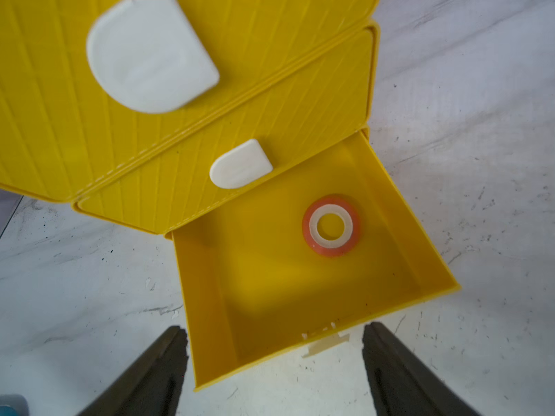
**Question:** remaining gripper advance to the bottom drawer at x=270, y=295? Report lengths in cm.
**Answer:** 10.3 centimetres more.

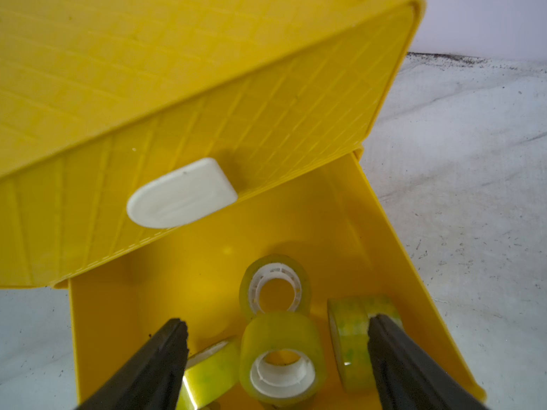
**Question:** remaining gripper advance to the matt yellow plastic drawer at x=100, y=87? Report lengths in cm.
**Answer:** 1.3 centimetres more.

